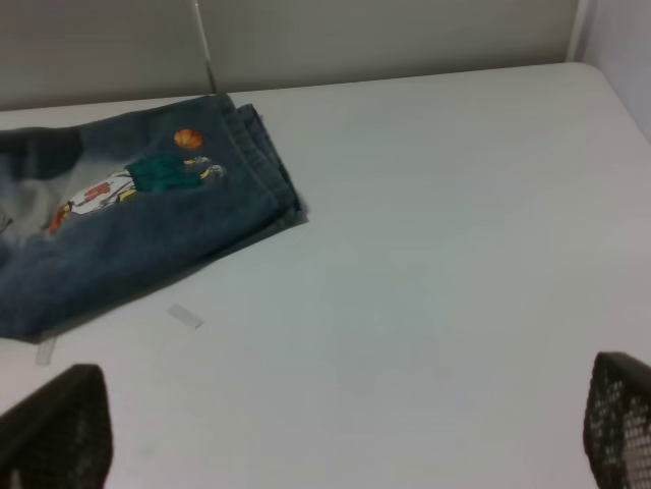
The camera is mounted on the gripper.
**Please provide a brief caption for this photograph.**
Decorated blue garment on a white table

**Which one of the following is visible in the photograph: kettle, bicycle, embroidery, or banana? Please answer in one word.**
Embroidery

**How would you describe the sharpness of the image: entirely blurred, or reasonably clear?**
Reasonably clear

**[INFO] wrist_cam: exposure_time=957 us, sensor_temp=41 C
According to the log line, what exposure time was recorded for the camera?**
957 us

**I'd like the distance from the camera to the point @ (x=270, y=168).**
575mm

